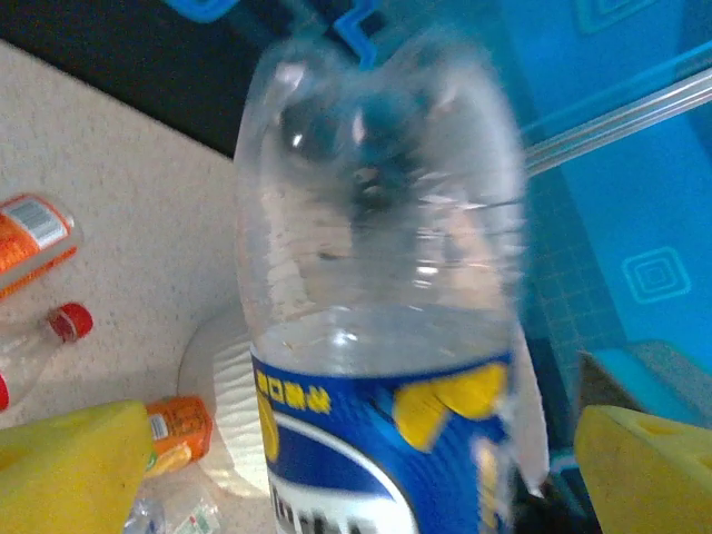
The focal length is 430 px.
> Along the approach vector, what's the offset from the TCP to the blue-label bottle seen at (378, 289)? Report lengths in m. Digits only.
0.014
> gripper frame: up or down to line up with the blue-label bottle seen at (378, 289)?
up
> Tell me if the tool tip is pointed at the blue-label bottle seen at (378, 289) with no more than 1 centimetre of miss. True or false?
False
